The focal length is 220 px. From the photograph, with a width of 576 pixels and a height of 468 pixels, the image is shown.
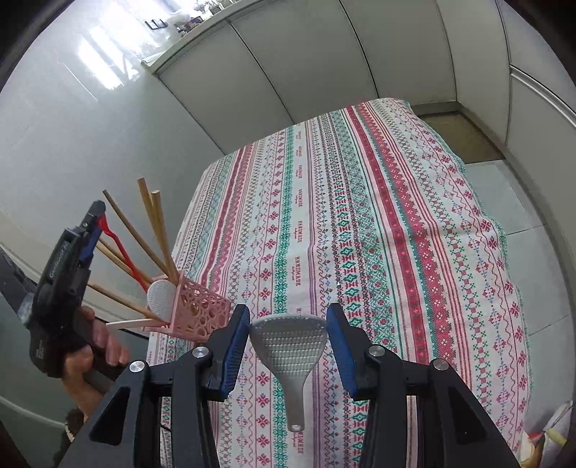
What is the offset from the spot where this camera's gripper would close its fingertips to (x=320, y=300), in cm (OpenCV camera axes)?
(3.6, 2.0, 13.3)

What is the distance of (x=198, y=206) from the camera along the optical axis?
0.519 meters

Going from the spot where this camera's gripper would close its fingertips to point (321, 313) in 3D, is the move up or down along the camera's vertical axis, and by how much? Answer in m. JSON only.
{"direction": "down", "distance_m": 0.035}

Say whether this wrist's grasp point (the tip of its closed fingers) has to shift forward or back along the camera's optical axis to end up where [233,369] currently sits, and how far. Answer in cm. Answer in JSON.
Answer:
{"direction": "back", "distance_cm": 5.2}

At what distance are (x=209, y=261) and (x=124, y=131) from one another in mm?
604

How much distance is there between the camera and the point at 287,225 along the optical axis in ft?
1.151

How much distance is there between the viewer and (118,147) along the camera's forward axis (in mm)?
493

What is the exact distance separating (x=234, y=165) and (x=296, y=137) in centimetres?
17.7

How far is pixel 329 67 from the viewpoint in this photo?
0.632 m

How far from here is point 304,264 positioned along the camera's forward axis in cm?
29.4

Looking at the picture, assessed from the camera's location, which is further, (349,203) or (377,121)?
(377,121)

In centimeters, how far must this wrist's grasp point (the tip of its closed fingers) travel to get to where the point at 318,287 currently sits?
14.6

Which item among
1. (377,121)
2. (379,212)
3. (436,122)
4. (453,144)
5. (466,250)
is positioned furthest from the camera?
(436,122)

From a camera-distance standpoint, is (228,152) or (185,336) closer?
(185,336)

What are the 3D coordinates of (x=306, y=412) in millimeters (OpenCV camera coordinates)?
(19, 177, 201)

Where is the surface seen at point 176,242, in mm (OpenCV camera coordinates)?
(-269, -26, 484)

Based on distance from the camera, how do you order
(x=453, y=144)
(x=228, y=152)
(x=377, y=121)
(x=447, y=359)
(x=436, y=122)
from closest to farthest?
(x=447, y=359) → (x=377, y=121) → (x=453, y=144) → (x=436, y=122) → (x=228, y=152)

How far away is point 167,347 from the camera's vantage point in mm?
333

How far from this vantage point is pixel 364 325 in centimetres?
22.4

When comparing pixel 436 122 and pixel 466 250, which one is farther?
pixel 436 122

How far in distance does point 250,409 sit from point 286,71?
1.017 m

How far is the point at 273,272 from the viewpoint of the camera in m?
0.310

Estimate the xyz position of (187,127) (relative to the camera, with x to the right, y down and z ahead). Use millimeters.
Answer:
(-458, -564, 804)

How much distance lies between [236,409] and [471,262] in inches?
13.39

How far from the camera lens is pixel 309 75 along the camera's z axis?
672 mm

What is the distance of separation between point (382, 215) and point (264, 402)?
28.6 centimetres

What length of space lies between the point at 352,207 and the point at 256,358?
0.246m
